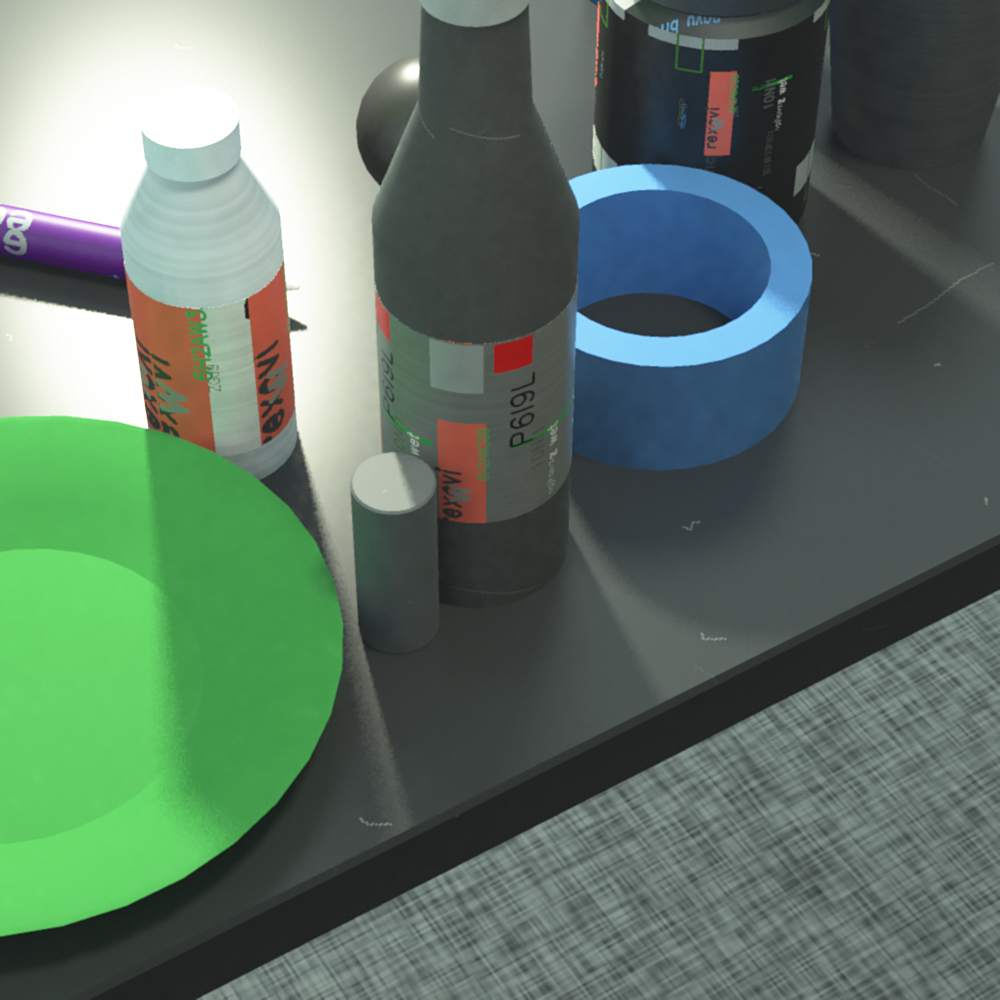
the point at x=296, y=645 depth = 76.3 cm
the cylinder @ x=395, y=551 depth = 74.7 cm
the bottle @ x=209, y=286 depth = 76.7 cm
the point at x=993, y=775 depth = 168.7 cm
